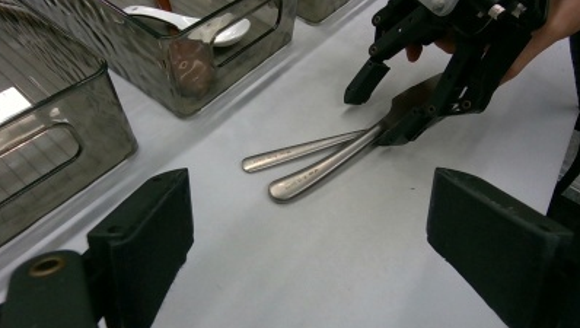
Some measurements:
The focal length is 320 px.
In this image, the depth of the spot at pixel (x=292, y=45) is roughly 0.319 m.
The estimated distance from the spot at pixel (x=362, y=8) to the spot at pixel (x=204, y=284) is 0.345 m.
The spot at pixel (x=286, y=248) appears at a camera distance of 0.206 m.
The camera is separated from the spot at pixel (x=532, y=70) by 0.346 m.
